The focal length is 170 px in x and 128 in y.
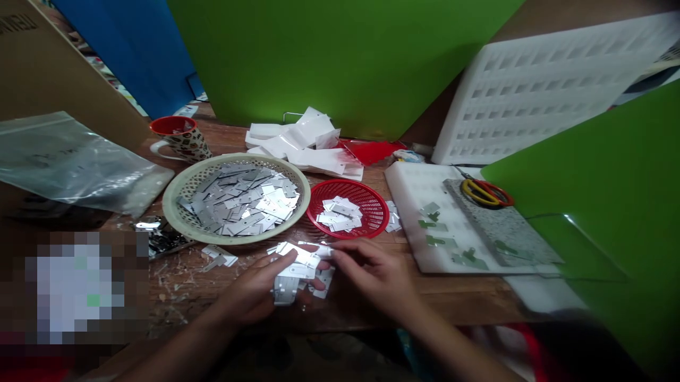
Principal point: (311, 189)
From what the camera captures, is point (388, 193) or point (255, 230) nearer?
point (255, 230)

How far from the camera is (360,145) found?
22.62 inches

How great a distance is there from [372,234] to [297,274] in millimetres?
149

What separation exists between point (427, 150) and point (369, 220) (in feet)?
1.377

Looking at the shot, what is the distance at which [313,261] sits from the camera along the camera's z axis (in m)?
0.250

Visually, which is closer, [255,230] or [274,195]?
[255,230]

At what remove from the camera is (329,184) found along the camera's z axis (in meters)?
0.372

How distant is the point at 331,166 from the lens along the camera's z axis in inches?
16.52

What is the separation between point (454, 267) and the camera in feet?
0.932

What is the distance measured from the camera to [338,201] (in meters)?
0.396

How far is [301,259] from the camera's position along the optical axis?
0.823ft

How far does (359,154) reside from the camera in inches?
21.59

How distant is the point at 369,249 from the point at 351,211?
0.558ft

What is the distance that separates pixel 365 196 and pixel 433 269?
21.3cm

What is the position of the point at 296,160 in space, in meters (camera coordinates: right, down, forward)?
(-0.037, -0.096, 0.411)

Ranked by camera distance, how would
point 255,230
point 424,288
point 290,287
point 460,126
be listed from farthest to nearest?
point 460,126 → point 424,288 → point 255,230 → point 290,287

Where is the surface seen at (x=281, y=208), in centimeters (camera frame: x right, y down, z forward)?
(-5.6, 4.5, 31.0)

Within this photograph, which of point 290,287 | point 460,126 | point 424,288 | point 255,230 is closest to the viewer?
point 290,287

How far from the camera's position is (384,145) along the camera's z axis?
1.938 ft

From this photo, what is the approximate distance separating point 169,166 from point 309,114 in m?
0.408

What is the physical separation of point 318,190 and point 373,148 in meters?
0.339

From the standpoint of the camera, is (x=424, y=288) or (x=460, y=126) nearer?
(x=424, y=288)

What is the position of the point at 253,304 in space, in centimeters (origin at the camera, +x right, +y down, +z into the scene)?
(-7.0, 18.4, 20.2)
